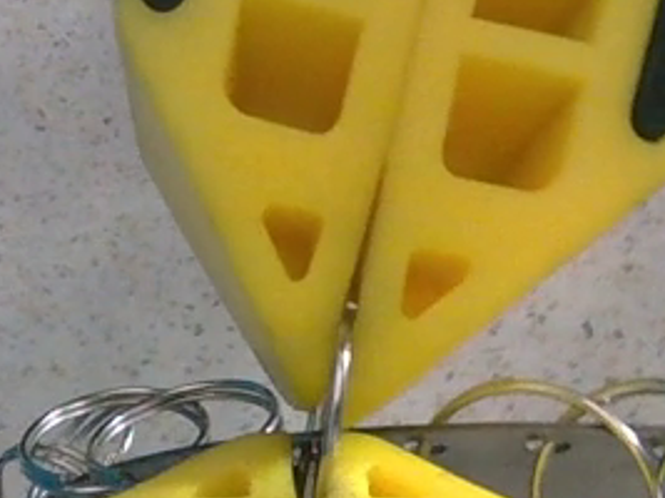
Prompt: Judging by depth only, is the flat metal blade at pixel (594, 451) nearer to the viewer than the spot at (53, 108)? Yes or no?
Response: Yes.

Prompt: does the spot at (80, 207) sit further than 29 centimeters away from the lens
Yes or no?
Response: Yes.

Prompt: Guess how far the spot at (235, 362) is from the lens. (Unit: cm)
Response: 33.5 centimeters.

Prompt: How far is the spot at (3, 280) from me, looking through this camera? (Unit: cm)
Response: 37.3 centimeters.

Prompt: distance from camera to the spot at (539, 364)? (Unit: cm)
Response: 31.1 centimeters.

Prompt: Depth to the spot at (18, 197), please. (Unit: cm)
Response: 39.2 centimeters.

